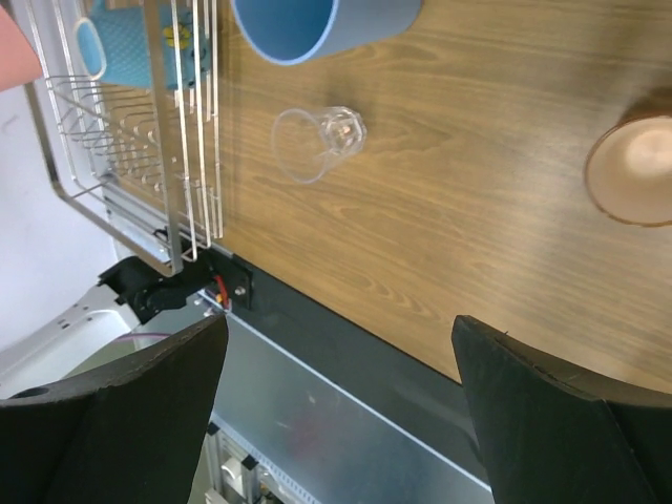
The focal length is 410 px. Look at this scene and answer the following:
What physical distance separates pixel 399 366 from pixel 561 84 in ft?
1.11

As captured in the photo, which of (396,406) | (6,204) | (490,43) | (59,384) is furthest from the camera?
(6,204)

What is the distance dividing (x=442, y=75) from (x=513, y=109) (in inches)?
2.49

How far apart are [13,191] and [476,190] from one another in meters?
0.73

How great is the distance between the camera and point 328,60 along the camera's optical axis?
1.258 ft

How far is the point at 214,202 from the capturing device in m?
0.58

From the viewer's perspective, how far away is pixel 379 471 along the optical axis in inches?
23.89

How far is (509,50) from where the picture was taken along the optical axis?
11.50 inches

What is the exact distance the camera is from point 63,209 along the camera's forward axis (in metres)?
0.75

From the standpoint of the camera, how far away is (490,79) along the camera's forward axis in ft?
1.01

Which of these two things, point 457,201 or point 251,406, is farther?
point 251,406

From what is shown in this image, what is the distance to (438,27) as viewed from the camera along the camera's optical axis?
31.4 cm

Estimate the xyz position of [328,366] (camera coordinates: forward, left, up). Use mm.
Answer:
(579, 18, -158)

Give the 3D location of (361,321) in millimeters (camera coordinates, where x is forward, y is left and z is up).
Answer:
(502, -26, -82)

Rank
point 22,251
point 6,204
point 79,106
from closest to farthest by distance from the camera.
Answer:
point 79,106
point 6,204
point 22,251

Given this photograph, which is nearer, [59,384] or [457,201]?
[59,384]

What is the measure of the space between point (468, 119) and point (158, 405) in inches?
12.29

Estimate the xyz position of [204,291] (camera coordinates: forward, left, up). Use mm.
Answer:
(712, 237, -63)

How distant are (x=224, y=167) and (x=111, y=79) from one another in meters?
0.18

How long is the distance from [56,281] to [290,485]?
61.6 cm

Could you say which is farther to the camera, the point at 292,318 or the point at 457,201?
the point at 292,318

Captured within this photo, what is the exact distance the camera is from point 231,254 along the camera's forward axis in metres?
0.61

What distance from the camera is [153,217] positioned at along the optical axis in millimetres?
710
